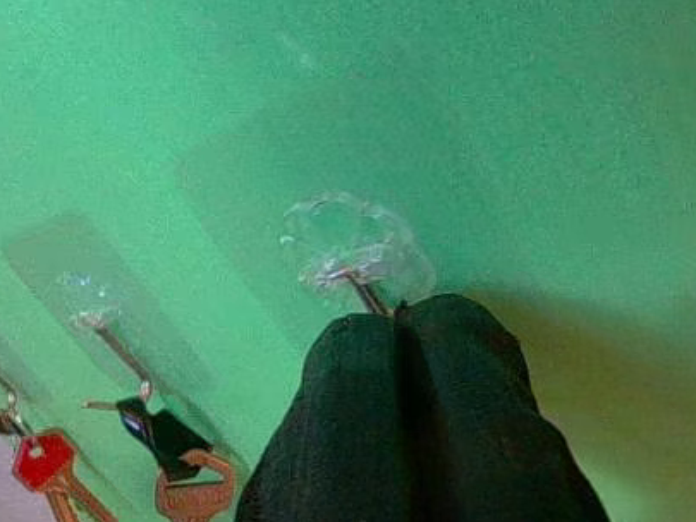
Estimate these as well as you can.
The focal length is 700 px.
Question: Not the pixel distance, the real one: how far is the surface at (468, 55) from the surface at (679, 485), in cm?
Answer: 7.2 cm

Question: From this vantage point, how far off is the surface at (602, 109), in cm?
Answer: 7.4 cm

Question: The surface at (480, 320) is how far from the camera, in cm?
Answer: 9.4 cm

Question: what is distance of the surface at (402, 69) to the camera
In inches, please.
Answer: 3.3 in

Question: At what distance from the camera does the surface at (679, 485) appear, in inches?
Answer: 4.1 in

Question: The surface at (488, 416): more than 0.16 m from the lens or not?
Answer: no

